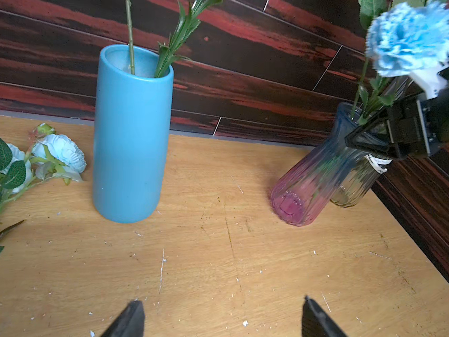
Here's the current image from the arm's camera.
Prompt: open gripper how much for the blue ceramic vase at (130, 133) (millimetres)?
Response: 83

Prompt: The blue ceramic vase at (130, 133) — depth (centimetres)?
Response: 24.8

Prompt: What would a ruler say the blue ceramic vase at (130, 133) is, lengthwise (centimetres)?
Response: 21.9

